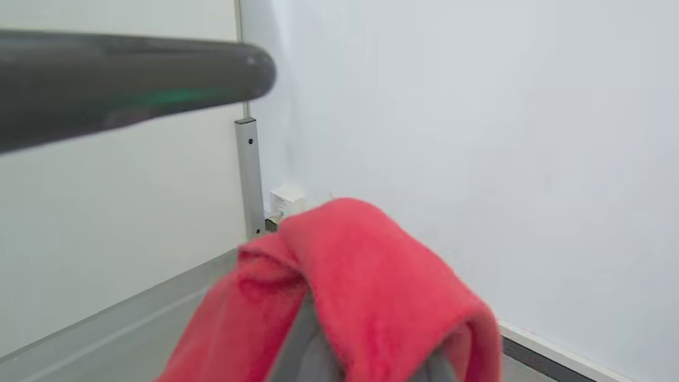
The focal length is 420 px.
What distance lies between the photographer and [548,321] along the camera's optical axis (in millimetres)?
585

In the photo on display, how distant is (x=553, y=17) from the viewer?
1.568 feet

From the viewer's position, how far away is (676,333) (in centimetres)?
46.8

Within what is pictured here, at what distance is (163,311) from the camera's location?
78.9cm

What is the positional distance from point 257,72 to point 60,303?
685 millimetres

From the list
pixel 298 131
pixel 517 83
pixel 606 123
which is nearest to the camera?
pixel 606 123

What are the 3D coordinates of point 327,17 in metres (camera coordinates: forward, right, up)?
(0.705, -0.020, 0.288)

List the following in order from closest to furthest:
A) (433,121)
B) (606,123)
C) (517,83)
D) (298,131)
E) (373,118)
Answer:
(606,123), (517,83), (433,121), (373,118), (298,131)

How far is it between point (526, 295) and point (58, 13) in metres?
0.743

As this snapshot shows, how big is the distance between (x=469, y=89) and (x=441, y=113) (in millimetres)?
56

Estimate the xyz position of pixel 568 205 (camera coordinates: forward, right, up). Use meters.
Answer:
(0.523, 0.299, -0.019)

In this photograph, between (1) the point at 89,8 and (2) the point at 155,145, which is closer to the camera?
(1) the point at 89,8

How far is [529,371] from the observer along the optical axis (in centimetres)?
60.5

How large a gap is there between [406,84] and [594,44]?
0.263 m

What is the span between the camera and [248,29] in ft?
2.751

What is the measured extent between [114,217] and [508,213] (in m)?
0.597

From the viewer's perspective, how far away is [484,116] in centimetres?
57.4

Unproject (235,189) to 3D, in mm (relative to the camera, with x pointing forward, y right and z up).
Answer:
(830, -202, 2)

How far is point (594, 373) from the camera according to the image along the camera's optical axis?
54.6cm

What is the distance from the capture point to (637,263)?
1.585 feet

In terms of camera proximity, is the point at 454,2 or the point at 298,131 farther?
the point at 298,131

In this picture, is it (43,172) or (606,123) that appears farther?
(43,172)

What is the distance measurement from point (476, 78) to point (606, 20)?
168 mm
